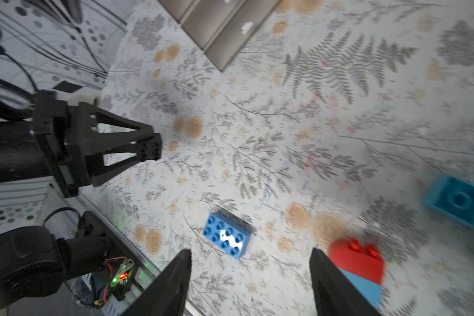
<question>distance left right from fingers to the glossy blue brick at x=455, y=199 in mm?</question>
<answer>About 184 millimetres right.</answer>
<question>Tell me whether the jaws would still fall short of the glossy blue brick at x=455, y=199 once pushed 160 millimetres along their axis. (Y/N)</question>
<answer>N</answer>
